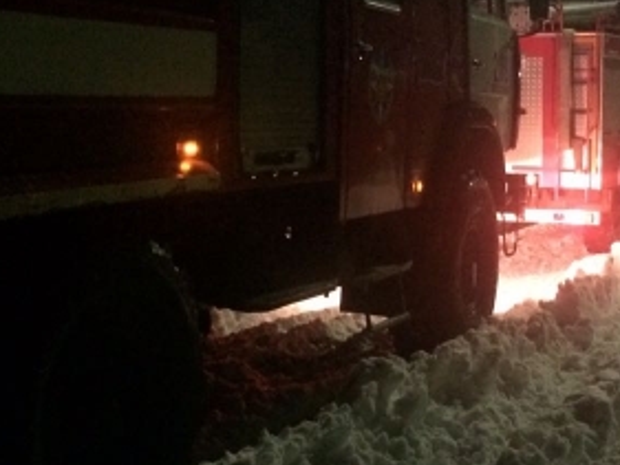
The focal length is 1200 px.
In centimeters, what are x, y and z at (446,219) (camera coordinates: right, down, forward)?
(90, -9, 783)

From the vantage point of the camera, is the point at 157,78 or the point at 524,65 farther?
the point at 524,65

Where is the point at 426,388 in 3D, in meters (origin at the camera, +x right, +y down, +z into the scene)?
(0.56, 0.75, 5.77)

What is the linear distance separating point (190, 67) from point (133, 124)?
447 millimetres

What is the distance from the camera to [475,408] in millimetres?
5763

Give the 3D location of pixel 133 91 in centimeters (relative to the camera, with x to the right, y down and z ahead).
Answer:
(-65, -52, 455)

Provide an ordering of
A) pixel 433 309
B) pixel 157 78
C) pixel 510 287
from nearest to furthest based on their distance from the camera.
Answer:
pixel 157 78, pixel 433 309, pixel 510 287

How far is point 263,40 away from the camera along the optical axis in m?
5.46

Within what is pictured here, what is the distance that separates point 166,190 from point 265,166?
0.81m

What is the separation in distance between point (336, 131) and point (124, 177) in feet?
6.33

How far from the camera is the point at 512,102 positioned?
946 cm

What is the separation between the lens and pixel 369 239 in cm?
727

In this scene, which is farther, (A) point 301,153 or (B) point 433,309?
(B) point 433,309

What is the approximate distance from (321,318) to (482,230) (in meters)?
1.41

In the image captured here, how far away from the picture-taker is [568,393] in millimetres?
6083

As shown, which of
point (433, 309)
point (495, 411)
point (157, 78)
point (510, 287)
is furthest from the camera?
point (510, 287)

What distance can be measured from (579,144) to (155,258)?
8.80 metres

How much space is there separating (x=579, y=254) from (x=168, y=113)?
920 cm

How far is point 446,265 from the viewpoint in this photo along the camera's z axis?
7746 mm

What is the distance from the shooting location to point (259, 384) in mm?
7081

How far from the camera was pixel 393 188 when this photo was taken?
7.11m

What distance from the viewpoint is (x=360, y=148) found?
21.6 feet

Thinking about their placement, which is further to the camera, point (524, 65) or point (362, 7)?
point (524, 65)
